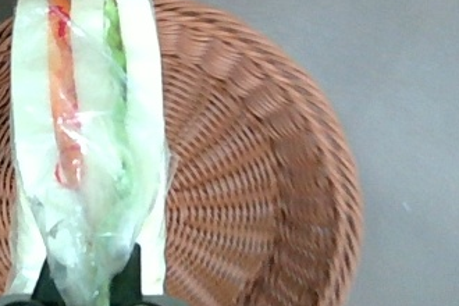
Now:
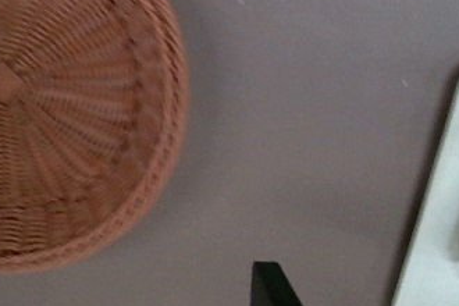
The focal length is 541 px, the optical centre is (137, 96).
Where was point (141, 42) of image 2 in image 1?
[304, 224]
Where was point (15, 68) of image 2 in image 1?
hidden
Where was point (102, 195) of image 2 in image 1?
out of view
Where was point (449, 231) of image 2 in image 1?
out of view
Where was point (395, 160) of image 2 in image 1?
out of view
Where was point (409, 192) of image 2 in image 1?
out of view
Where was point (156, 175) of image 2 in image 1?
out of view
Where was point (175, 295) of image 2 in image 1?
out of view
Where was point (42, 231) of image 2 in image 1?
out of view
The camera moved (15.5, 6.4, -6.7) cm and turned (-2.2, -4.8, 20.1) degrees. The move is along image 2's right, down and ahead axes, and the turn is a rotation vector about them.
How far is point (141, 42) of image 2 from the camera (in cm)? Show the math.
Same point in image 1: (304, 224)
Lens distortion: small
Corrected for the turn = (304, 224) rotated by (2.2, 4.8, -20.1) degrees = (385, 132)
Disparity in x = 385 − 141 = 244 px
Pixels from centre = 385 − 137 = 248 px
Depth = (focal length × move right − pixels from centre × move ahead) ÷ disparity = (541 × 15.5 − 248 × (-6.7)) ÷ 244 = (8385.5 − (-1661.6)) ÷ 244 = 10047.1 ÷ 244 = 41.2 cm
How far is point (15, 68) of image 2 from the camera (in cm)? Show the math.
Same point in image 1: hidden, so can't triangulate
Depth by eye ≈ 43.7 cm
